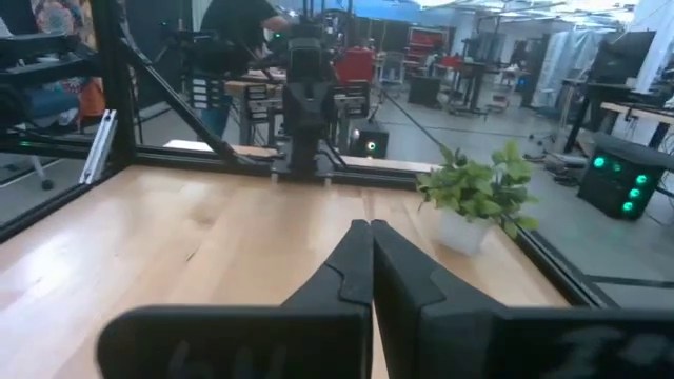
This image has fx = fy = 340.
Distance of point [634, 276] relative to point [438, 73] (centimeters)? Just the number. 391.0
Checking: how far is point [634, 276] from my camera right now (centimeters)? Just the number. 205.5
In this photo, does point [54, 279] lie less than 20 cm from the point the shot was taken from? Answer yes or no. No.
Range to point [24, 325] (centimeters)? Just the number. 31.5
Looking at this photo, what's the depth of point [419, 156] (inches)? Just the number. 144.6
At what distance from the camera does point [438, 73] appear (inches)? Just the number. 205.4
